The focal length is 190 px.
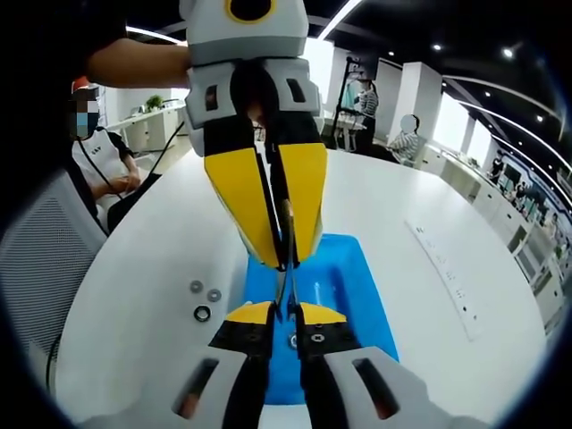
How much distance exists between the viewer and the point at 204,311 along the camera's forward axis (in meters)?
0.169

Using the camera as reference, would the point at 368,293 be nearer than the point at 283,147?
No

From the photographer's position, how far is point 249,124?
7.6 cm

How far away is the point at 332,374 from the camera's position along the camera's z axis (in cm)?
4.4

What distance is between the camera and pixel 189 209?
0.997ft

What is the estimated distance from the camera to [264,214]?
0.067 metres

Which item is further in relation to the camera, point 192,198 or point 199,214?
point 192,198

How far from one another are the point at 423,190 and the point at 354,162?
0.275 metres

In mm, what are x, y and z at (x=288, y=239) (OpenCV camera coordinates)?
(0, 8, 69)

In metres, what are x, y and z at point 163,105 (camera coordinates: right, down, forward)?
(-2.429, -2.226, 2.613)

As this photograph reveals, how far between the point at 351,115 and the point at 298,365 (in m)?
2.265

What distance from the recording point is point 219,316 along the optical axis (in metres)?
0.169

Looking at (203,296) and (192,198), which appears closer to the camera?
(203,296)

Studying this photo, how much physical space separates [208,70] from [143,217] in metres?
0.293

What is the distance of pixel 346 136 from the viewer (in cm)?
205.3

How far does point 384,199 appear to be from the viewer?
1.389 ft

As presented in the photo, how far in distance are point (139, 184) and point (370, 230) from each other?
3.052 ft
